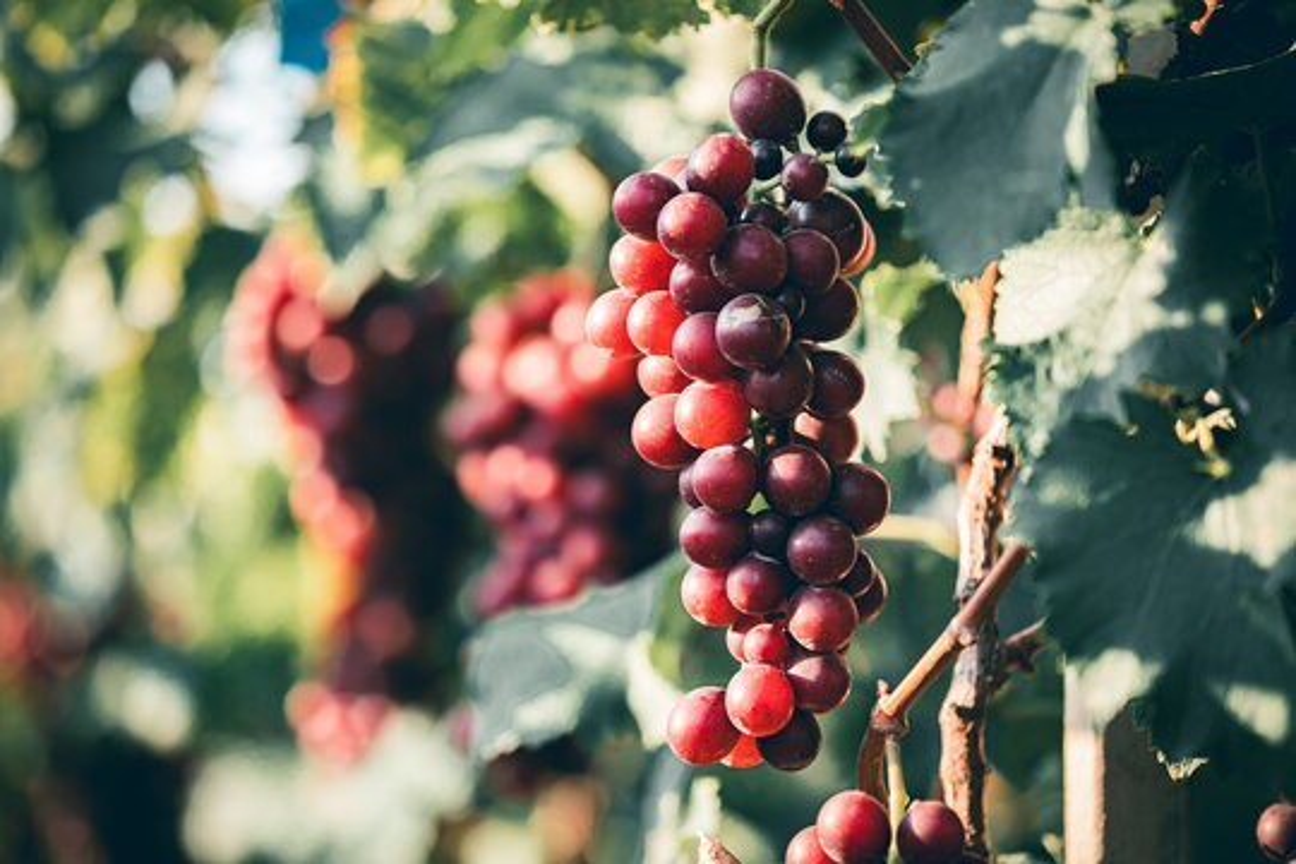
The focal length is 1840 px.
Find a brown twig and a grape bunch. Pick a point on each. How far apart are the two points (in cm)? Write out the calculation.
Brown twig: at (932, 668), depth ≈ 48.6 cm
Grape bunch: at (754, 411), depth ≈ 49.0 cm
Offset in the image plane ≈ 8.2 cm
Depth offset = 49.0 − 48.6 = 0.4 cm
Straight-line distance = √(offset in the image plane² + depth offset²) = √(8.2² + 0.4²) = 8.2 cm
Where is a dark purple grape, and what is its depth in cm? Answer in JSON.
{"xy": [750, 260], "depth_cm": 46.3}
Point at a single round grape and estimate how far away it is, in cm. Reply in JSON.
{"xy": [702, 728], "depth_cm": 47.9}
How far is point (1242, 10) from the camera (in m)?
0.467
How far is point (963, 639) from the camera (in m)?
0.485
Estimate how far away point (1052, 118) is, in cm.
43.2
